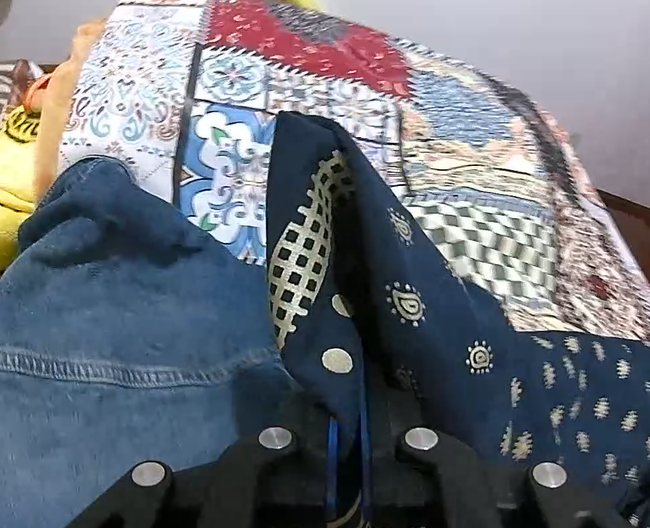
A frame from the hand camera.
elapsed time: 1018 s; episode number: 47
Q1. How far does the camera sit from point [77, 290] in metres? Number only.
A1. 0.218

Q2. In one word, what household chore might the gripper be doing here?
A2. Laundry

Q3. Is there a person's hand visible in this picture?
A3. No, there is no person's hand in view.

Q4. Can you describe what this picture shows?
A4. A black gripper holds up a navy cloth with cream printed patterns, next to some blue denim, over a colourful patchwork-patterned cover.

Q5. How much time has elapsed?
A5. 1018 s

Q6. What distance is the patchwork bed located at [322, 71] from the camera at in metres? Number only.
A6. 0.390

